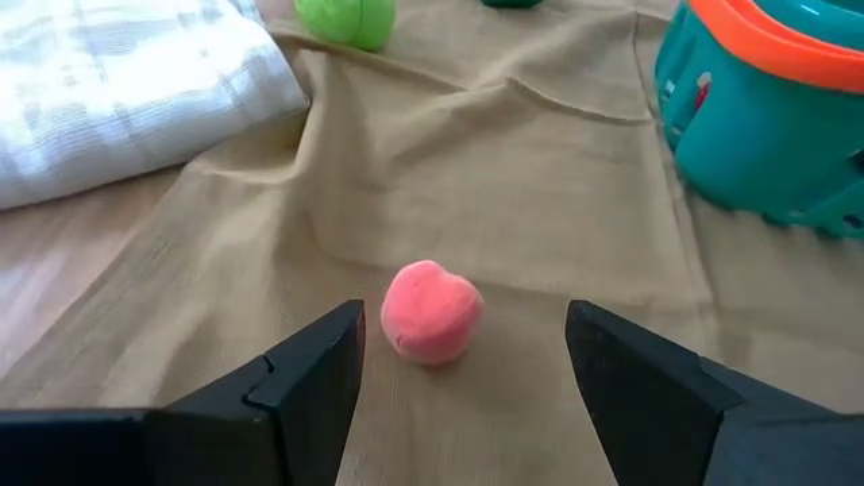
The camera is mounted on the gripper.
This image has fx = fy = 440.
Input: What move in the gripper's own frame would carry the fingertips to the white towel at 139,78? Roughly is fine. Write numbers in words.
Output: five inches left, then two inches up, then three inches forward
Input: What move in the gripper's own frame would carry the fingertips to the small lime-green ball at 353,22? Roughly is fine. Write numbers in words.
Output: two inches left, then three inches up, then six inches forward
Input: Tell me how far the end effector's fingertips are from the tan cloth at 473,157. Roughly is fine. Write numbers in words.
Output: five inches
